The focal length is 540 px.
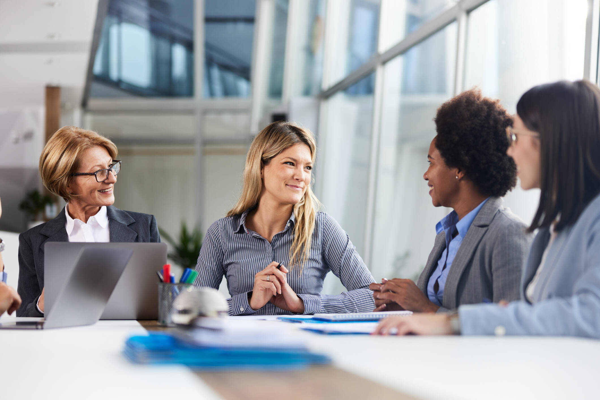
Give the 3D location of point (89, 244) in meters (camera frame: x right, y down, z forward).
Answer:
(-0.59, 0.12, 1.48)

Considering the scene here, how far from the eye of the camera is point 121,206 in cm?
884

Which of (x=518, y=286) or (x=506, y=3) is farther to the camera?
(x=506, y=3)

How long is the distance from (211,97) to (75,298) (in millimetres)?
8164

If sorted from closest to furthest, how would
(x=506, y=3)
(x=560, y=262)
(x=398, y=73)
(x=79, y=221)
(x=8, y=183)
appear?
(x=560, y=262) → (x=79, y=221) → (x=506, y=3) → (x=398, y=73) → (x=8, y=183)

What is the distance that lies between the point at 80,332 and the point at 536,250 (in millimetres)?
1211

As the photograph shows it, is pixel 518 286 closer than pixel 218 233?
Yes

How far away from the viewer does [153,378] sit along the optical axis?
0.76m

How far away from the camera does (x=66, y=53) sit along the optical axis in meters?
6.72

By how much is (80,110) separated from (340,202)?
5.35m

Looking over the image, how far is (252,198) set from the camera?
2.64m

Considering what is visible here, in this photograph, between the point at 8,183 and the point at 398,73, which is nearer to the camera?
the point at 398,73

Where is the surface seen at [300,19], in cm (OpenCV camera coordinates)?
(1, -261, 771)

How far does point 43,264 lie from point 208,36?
7565 mm

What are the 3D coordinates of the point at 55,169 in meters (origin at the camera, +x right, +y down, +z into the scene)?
(-1.12, -0.14, 2.46)

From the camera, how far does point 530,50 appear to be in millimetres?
2752

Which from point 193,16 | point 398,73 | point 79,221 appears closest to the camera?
point 79,221

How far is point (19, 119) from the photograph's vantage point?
288 inches

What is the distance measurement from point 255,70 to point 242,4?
3.81ft

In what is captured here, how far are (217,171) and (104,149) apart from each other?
6.57m

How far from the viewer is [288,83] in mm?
8078

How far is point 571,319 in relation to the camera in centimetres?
112

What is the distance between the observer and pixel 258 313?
232 centimetres
